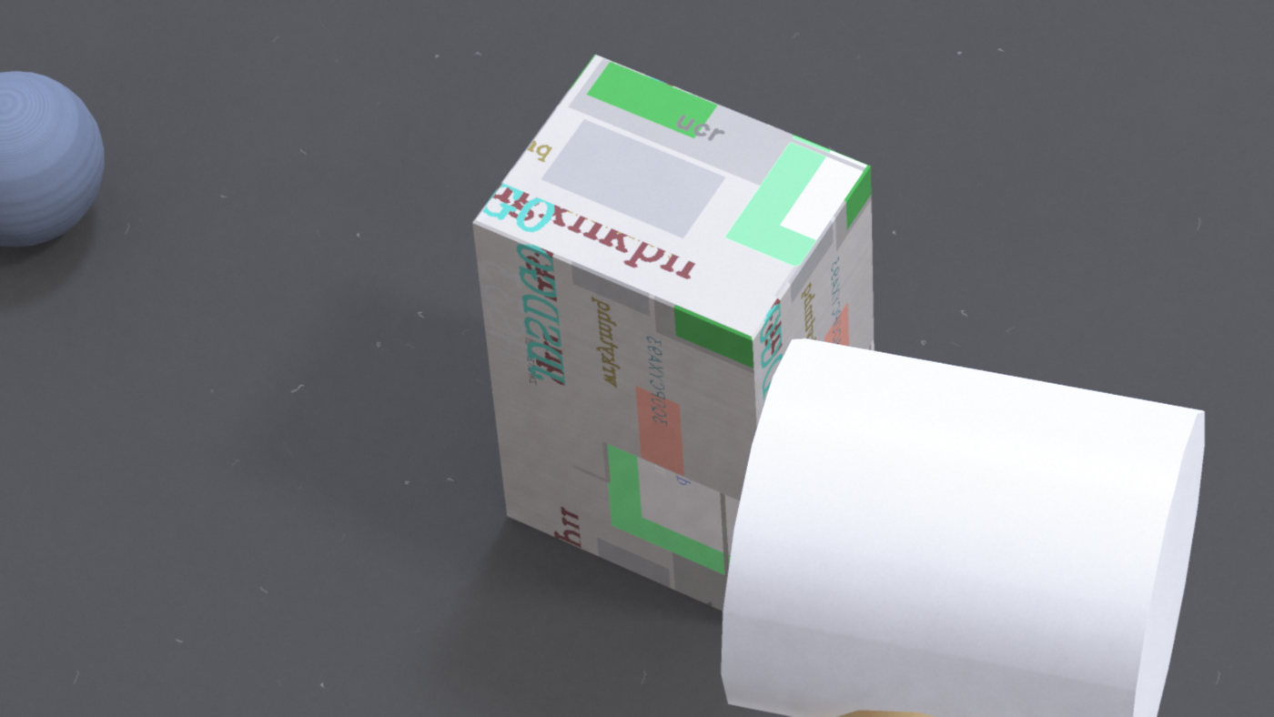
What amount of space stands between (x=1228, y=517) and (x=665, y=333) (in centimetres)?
21.7

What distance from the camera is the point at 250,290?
166.9 cm

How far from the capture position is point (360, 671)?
157.9cm

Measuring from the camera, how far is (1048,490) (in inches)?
35.66

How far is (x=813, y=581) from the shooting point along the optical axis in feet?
2.99

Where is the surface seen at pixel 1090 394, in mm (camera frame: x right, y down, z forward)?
(81, 6, 926)

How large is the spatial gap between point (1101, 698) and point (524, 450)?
679 millimetres

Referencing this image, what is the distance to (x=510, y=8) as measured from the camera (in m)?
1.74

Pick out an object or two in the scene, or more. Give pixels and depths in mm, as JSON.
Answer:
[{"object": "box", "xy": [658, 313], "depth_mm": 1476}]

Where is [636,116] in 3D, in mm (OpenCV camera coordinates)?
(0, -71, 1511)

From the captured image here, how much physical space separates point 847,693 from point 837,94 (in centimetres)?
79.9

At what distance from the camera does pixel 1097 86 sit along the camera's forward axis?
170.3 cm

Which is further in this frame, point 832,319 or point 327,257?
point 327,257

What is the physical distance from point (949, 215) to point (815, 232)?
0.650 feet

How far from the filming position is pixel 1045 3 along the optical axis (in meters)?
1.73

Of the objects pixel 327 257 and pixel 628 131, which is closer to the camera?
pixel 628 131

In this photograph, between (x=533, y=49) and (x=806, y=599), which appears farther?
(x=533, y=49)

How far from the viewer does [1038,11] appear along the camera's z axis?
67.84 inches
